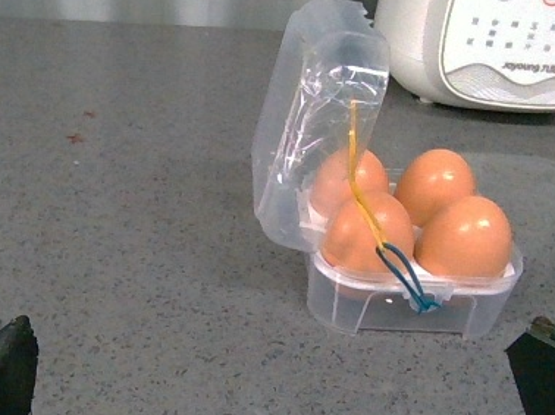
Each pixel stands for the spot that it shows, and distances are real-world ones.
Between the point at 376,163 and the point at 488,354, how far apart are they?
0.106 metres

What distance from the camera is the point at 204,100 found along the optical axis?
1.722ft

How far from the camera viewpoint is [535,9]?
47.6 centimetres

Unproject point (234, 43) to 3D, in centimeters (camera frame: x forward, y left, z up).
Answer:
(69.7, 5.2, 19.5)

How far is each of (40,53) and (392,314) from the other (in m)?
0.504

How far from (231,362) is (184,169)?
0.186m

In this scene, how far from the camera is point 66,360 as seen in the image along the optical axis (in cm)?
24.9

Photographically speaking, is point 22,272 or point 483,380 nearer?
point 483,380

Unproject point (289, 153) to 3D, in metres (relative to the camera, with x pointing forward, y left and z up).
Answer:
(0.233, -0.004, 0.021)

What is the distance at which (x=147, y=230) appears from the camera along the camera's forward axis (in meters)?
0.339

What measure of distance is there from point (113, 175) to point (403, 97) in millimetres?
306

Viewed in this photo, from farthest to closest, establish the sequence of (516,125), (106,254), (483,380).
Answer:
1. (516,125)
2. (106,254)
3. (483,380)

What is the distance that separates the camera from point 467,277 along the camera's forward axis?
0.272 m

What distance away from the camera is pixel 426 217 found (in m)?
0.299

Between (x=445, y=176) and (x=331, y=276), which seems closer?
(x=331, y=276)

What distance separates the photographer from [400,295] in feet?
0.883

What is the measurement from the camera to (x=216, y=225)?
352 mm

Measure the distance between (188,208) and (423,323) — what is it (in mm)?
158

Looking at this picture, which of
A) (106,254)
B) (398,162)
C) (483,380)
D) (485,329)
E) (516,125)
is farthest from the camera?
(516,125)

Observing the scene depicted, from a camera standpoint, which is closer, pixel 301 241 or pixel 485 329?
pixel 301 241

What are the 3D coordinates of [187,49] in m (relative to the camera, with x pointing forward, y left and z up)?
(0.667, 0.104, 0.181)

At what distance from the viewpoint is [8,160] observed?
0.399 m

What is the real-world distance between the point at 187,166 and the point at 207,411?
0.700ft
